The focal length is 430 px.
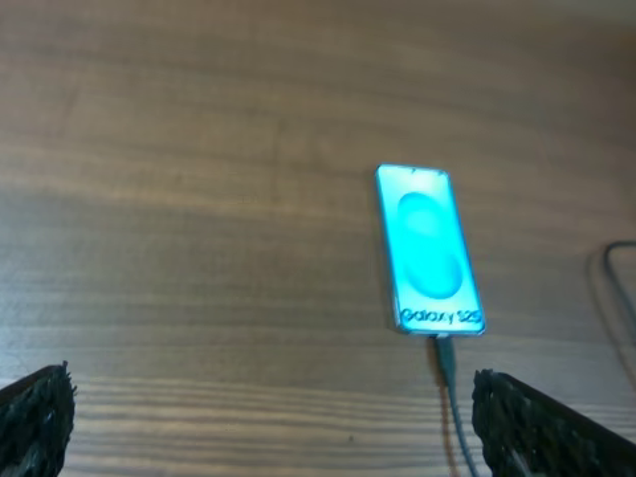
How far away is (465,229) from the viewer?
37.9cm

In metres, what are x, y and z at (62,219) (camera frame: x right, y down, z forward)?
(-0.172, -0.013, 0.275)

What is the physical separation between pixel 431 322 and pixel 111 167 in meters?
0.259

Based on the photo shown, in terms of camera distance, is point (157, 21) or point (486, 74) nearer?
point (157, 21)

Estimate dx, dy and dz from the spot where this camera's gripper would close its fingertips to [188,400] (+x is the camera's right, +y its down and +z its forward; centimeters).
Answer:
(-6.8, 6.3, 15.5)

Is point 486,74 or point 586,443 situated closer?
point 586,443

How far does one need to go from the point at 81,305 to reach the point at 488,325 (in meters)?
0.291

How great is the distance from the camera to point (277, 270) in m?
0.307

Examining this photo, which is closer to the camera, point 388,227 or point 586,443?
point 586,443

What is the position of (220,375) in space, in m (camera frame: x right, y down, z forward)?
(-0.061, 0.085, 0.262)

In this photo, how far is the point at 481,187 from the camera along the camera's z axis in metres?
0.410

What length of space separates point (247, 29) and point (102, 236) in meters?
0.257

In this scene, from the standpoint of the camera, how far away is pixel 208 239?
0.990 ft

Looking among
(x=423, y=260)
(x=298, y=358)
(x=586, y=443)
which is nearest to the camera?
(x=586, y=443)

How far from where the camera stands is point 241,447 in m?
0.248

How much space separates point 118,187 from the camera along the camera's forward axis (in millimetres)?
298

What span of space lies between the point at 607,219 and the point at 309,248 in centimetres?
31.3

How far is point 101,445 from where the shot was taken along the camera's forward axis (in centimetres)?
22.5

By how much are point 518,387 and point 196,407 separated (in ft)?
0.687

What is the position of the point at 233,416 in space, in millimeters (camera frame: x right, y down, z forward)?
(-51, 107, 254)

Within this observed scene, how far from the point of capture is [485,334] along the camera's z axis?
33.6 cm

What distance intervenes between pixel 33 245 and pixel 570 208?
1.509 feet

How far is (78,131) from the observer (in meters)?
0.309

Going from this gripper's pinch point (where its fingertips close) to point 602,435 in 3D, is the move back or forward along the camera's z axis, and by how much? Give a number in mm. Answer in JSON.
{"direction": "back", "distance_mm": 25}

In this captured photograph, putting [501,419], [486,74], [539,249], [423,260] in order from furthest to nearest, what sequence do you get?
1. [486,74]
2. [539,249]
3. [423,260]
4. [501,419]

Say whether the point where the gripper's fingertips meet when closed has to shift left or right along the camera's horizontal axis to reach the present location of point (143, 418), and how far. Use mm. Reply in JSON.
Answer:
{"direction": "left", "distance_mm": 91}

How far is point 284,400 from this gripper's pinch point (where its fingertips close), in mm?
186
